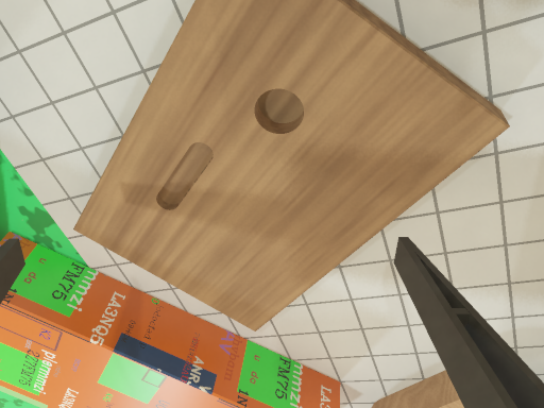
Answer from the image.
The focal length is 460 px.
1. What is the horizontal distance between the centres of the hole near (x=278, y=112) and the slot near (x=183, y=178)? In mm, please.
41
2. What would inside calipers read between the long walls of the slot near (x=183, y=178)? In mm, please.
8
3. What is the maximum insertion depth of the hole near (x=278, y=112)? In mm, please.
7
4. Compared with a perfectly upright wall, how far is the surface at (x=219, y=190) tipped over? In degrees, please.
90
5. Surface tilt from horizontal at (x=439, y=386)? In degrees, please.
90
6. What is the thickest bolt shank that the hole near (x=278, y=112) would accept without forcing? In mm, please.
14
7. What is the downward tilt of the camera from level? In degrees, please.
51
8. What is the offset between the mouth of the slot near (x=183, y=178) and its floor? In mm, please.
3
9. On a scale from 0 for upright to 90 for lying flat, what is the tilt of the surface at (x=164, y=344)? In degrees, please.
0
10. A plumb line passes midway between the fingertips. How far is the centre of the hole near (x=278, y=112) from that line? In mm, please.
32
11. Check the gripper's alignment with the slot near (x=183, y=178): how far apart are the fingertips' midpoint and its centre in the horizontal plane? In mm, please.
16
